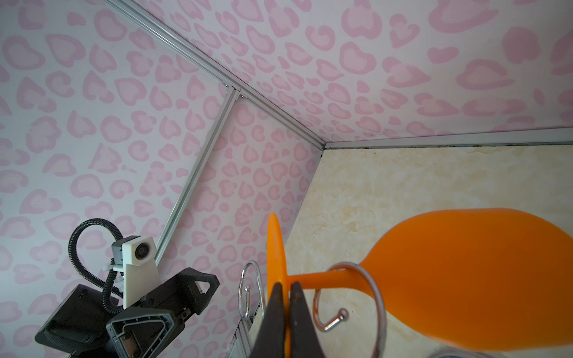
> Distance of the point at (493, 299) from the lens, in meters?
0.094
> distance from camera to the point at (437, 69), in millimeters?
319
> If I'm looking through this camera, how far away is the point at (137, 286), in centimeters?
27.6
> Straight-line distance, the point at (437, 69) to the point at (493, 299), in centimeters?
34.6
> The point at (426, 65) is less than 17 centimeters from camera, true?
nope
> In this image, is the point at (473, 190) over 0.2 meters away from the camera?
yep
